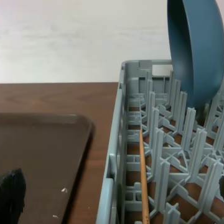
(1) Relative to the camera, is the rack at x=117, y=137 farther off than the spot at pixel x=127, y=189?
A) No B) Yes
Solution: A) No
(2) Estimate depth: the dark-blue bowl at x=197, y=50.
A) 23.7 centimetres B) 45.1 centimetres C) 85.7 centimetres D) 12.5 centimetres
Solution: A) 23.7 centimetres
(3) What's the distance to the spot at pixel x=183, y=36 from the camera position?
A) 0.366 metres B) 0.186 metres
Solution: A) 0.366 metres
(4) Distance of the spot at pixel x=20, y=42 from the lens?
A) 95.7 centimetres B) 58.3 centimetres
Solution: B) 58.3 centimetres
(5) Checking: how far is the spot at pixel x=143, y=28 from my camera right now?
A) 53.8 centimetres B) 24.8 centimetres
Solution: A) 53.8 centimetres
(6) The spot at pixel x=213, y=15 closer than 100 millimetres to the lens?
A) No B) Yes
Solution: A) No
